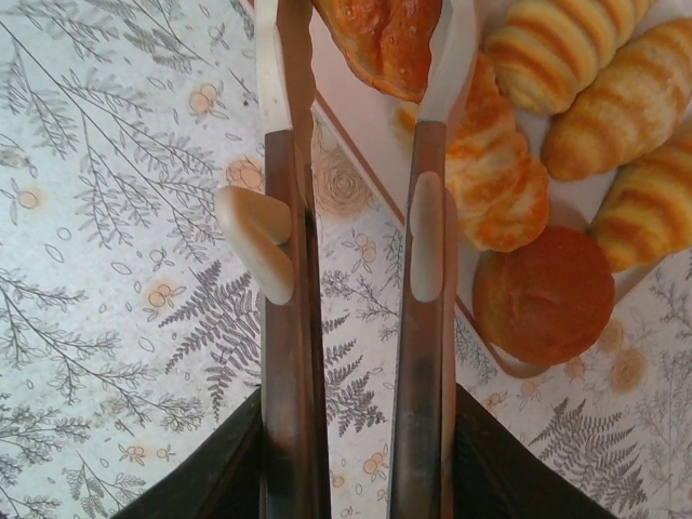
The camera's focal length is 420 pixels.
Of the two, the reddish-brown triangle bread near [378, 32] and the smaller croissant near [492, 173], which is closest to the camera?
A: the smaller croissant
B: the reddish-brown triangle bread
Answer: B
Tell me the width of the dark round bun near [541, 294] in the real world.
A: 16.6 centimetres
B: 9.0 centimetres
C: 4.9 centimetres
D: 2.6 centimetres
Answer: B
